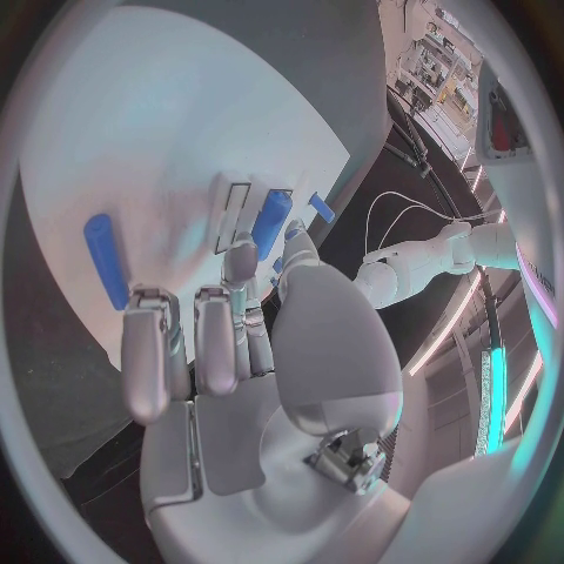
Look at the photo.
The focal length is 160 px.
Distance of the spot at pixel (139, 233) from the lens?
Answer:
7.1 cm.
closest to cam between the spot at pixel (361, 185) and the spot at pixel (336, 149)?
Answer:
The spot at pixel (336, 149).
Which is further into the scene, the spot at pixel (357, 167) or the spot at pixel (394, 293)?
Answer:
The spot at pixel (357, 167).
How much distance separates the camera from the spot at pixel (340, 221)?
Answer:
66.8 cm.
Give the depth of the spot at pixel (287, 203) relative to the camera.
Answer:
13.4 cm.
